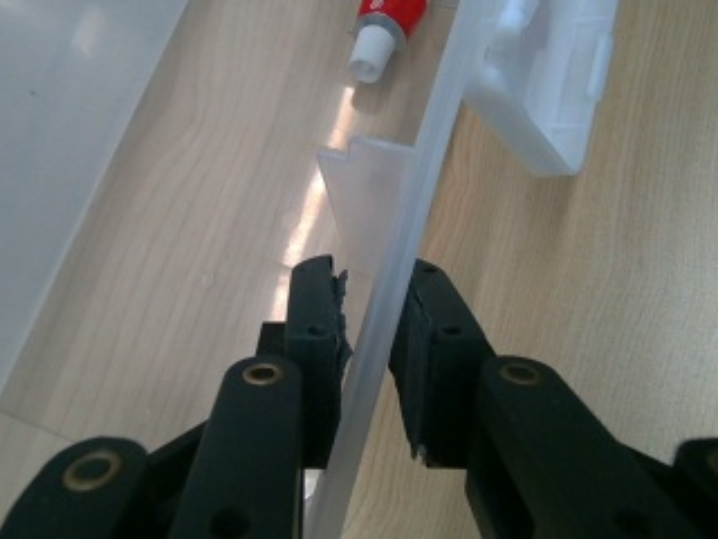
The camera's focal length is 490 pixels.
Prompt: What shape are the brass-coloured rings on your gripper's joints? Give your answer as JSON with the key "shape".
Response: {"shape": "round"}

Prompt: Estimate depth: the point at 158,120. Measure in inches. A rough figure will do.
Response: 8

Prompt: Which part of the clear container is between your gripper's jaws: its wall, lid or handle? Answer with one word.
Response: Wall

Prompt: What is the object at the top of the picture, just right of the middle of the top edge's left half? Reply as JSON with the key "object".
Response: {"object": "red tube with a white cap"}

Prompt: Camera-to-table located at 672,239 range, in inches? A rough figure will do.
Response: 7

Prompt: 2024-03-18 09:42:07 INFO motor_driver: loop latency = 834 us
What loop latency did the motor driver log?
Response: 834 us

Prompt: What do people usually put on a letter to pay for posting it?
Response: A postage stamp

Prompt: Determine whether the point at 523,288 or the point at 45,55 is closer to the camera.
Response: point at 523,288

